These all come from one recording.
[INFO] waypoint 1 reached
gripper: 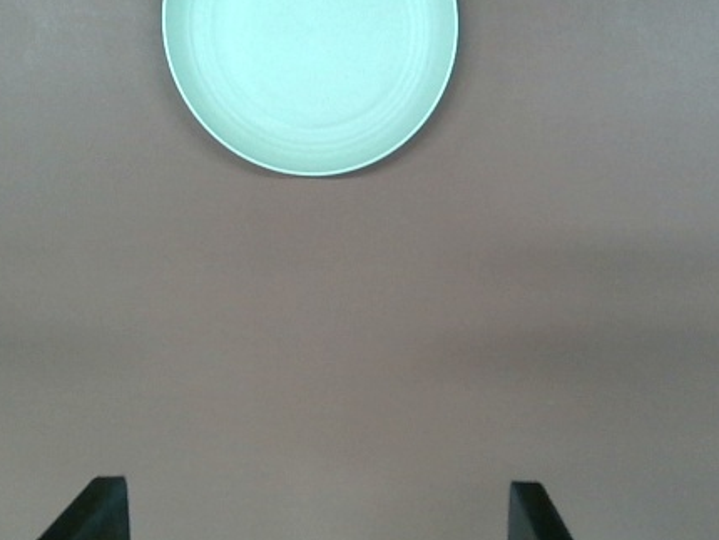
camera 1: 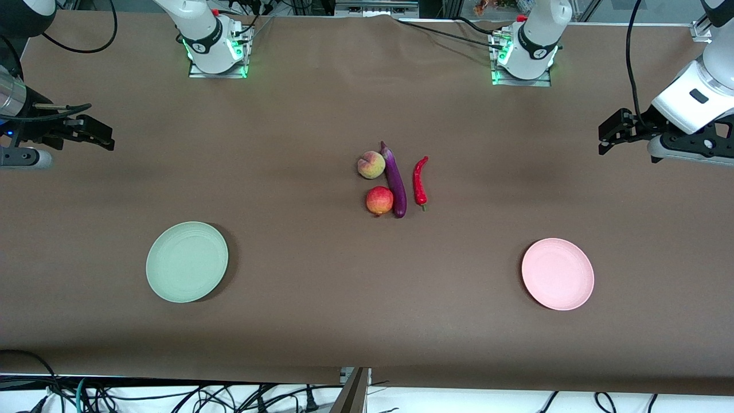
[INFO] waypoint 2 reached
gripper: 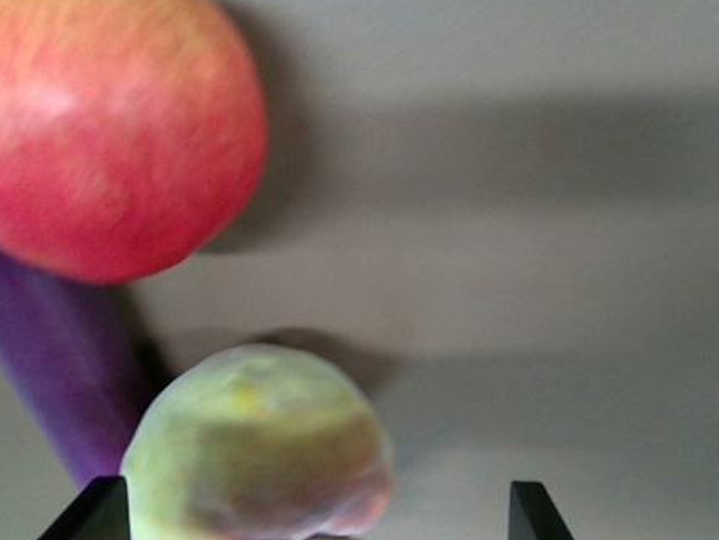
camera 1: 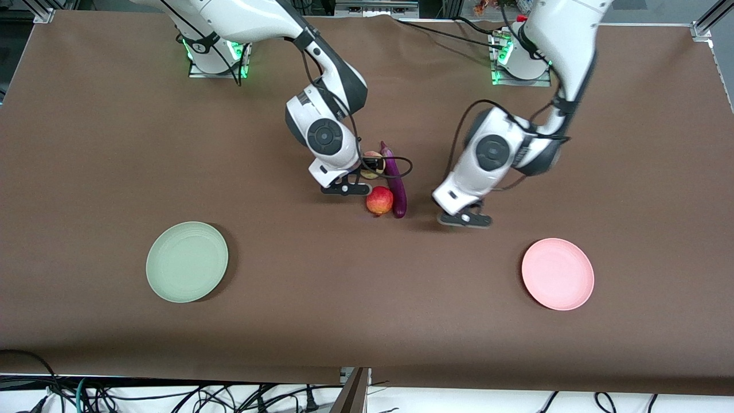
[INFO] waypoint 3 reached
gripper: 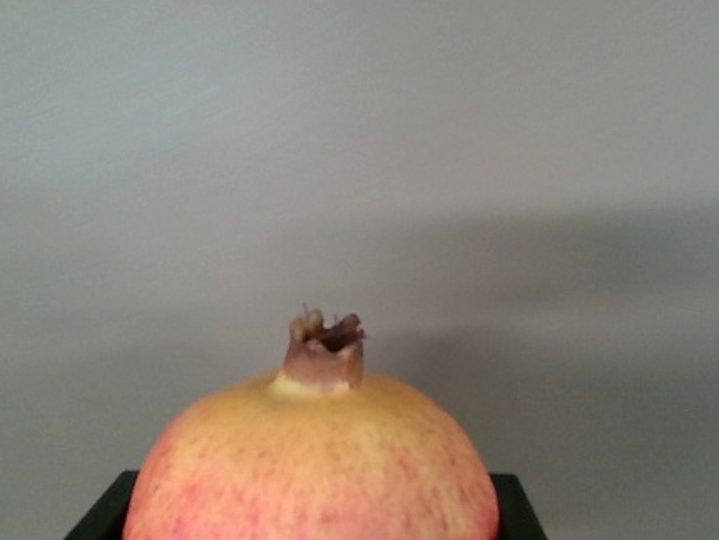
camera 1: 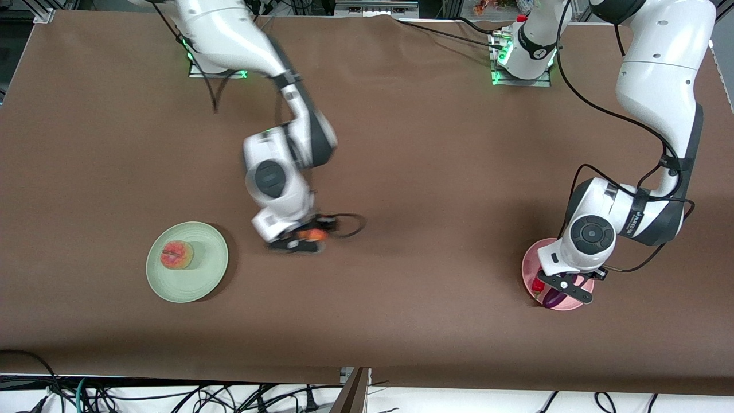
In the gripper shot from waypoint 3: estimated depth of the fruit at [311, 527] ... 10.3 centimetres
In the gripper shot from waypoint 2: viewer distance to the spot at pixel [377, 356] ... 21.8 centimetres
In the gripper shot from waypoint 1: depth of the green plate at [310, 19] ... 50.9 centimetres
